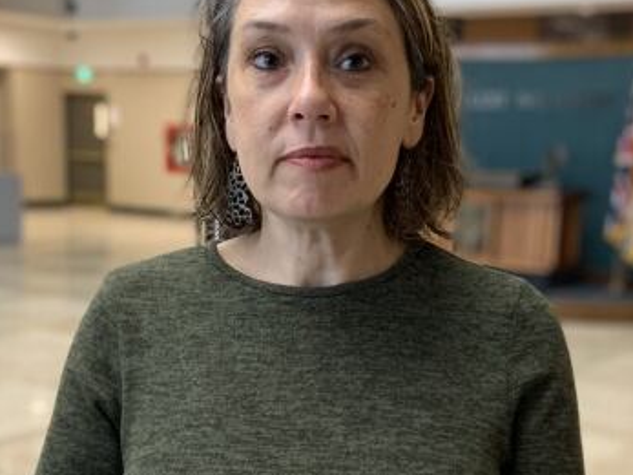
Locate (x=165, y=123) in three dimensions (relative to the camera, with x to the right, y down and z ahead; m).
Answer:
(-3.12, -2.32, 21.32)

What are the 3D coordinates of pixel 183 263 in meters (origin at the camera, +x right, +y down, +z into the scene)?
(-0.17, 0.04, 1.33)

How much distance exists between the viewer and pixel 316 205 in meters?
1.19

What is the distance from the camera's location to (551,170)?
37.7 feet

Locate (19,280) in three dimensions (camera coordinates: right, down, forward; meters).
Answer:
(-3.38, 0.50, 11.64)

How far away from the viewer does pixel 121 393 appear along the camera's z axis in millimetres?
1258

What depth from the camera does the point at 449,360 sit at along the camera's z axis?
1.21 m

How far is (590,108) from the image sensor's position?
37.1ft

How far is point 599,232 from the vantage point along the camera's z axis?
446 inches

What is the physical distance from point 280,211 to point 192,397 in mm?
244

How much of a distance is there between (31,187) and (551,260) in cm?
1529

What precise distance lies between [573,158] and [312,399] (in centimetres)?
1076

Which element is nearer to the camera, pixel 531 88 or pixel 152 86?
pixel 531 88

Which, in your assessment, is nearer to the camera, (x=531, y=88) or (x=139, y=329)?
(x=139, y=329)

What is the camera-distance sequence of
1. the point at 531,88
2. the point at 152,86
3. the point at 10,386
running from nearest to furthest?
the point at 10,386
the point at 531,88
the point at 152,86

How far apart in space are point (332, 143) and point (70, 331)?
25.1 feet

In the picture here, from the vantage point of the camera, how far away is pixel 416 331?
1229 mm

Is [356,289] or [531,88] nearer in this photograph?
[356,289]

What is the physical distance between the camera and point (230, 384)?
1.20m

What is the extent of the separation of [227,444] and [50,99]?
75.0 feet

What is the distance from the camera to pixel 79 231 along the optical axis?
18.2 m

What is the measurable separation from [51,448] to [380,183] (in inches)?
20.9

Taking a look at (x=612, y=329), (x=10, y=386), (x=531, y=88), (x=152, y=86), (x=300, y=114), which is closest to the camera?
(x=300, y=114)
